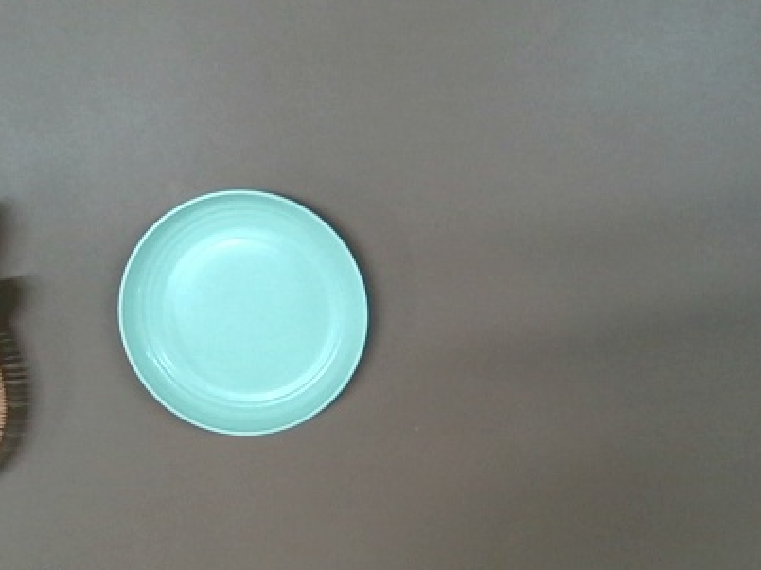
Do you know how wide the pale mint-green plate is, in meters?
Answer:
0.196m
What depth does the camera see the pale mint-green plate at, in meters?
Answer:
0.600m
